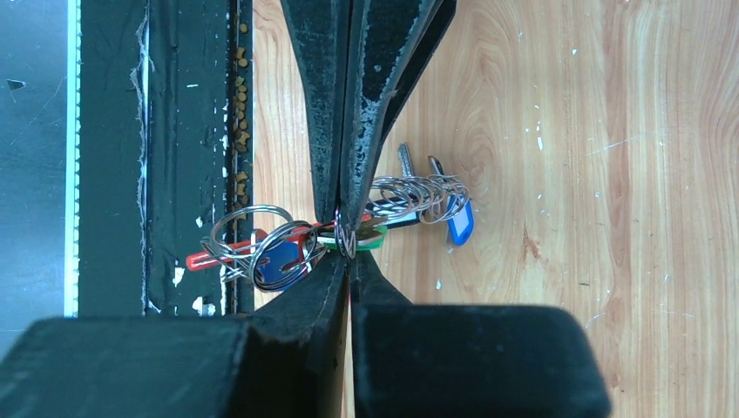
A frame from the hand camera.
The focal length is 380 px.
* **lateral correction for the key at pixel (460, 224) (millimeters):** right: 72
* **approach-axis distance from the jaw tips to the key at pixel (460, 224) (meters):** 0.076
